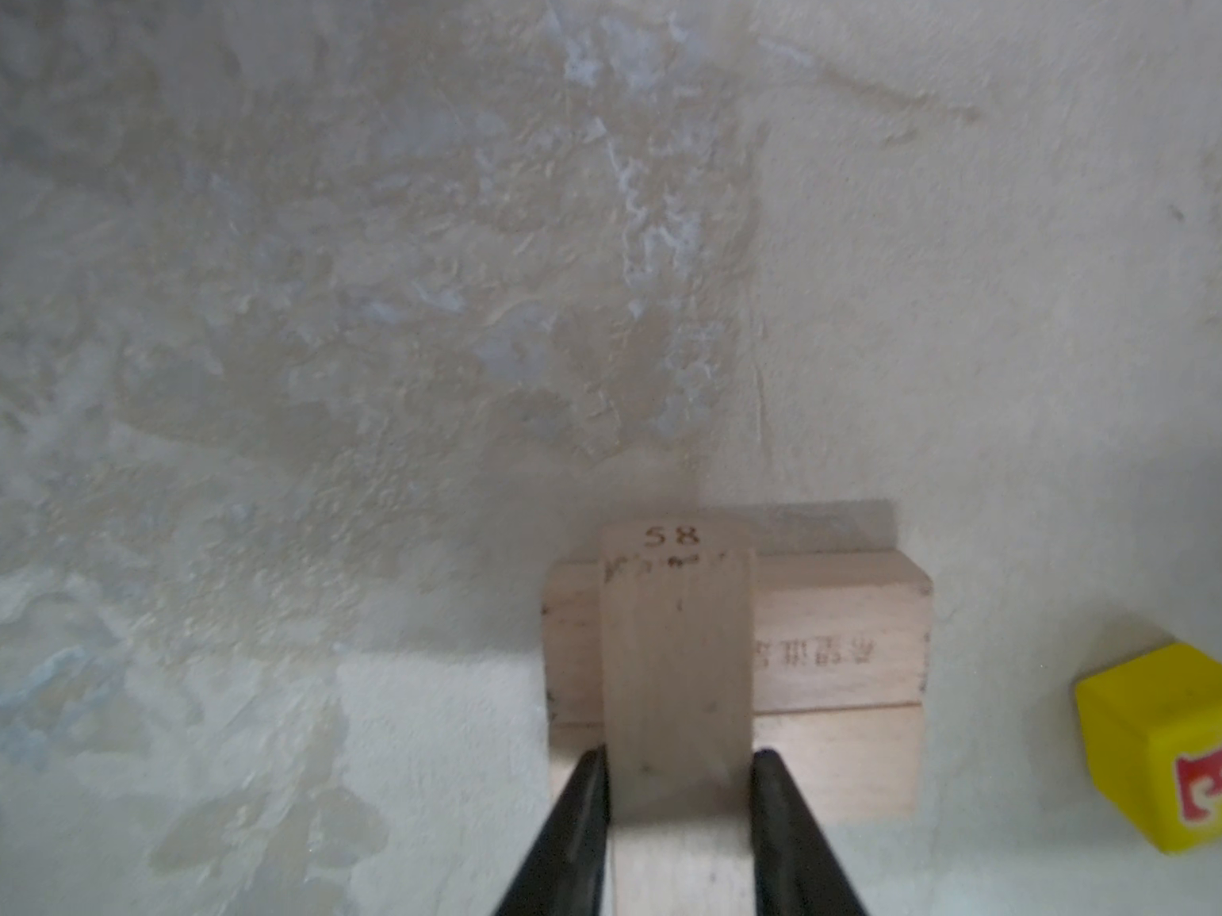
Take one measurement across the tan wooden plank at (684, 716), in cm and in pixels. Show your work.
True span ≈ 2.3 cm
Opposite edges: (603, 716), (752, 716)
Span in the image = 752 − 603 = 149 px
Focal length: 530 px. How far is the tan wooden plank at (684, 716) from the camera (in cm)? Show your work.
Distance from the camera = focal length × true span / span in the image = 530 × 2.3 / 149 = 8.2 cm
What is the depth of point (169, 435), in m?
0.101
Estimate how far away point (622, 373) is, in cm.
10.6
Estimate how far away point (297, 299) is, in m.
0.099
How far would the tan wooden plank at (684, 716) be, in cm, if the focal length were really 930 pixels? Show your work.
Distance from the camera = focal length × true span / span in the image = 930 × 2.3 / 149 = 14.4 cm
